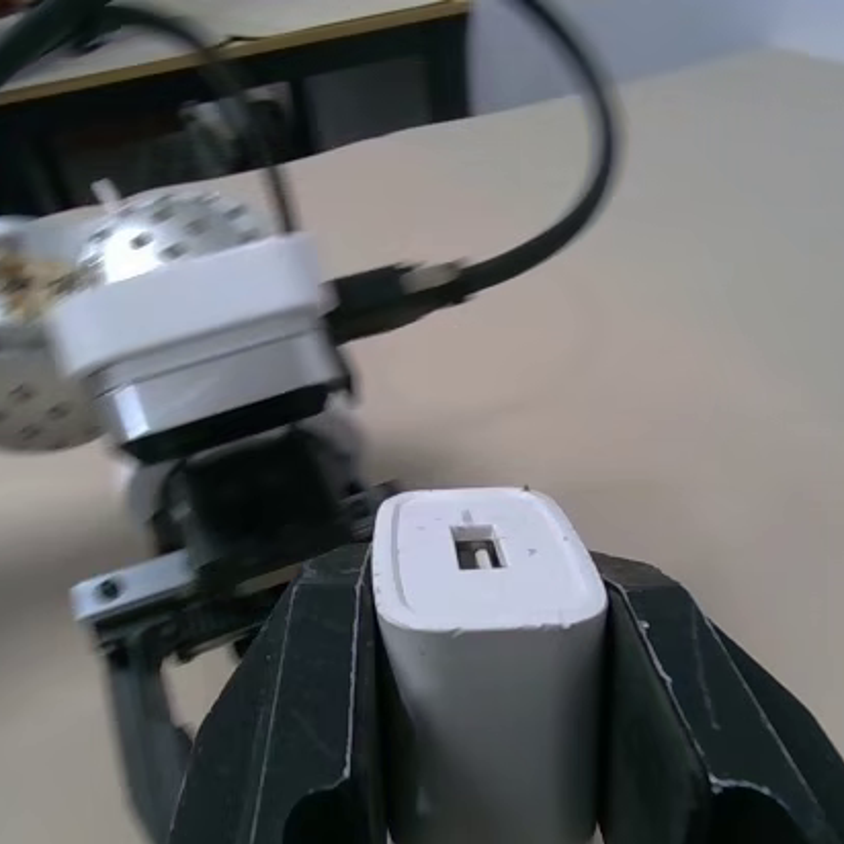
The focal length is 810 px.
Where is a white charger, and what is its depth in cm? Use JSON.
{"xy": [490, 599], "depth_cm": 7.3}
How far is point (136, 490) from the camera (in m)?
0.205
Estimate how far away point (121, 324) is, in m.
0.146
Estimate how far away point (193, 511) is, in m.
0.189
